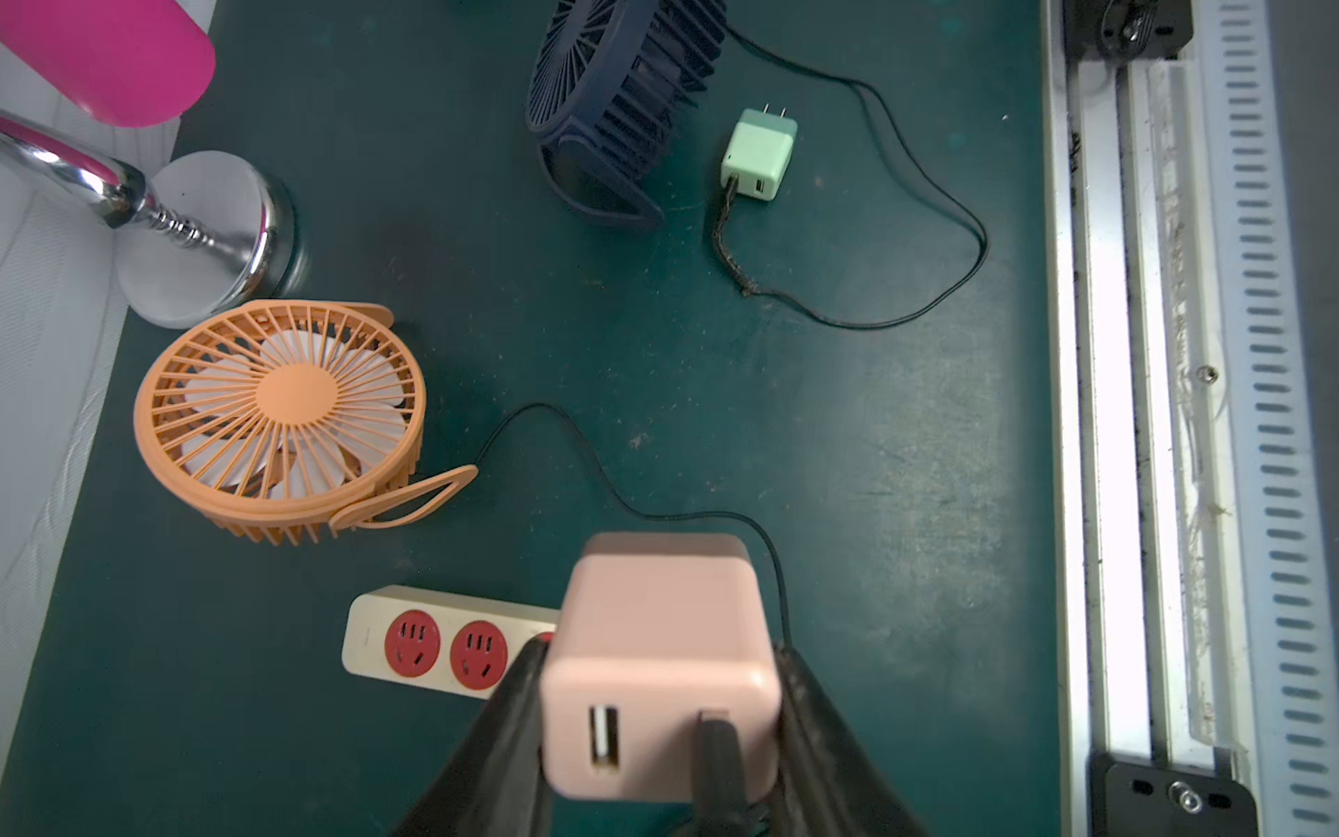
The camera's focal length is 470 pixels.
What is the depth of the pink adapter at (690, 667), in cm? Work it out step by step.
Actual span ≈ 3.7 cm
Edges: (545, 667), (775, 667)
Apparent span = 775 − 545 = 230 px
Depth = focal length × actual span / apparent span = 470 × 3.7 / 230 = 7.6 cm
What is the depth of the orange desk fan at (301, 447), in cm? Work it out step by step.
Actual span ≈ 13.5 cm
Edges: (227, 312), (345, 528)
Apparent span = √((345 − 227)² + (528 − 312)²) = 246 px
Depth = focal length × actual span / apparent span = 470 × 13.5 / 246 = 25.8 cm
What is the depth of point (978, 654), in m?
0.274
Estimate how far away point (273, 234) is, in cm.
36.9
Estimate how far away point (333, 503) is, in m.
0.245
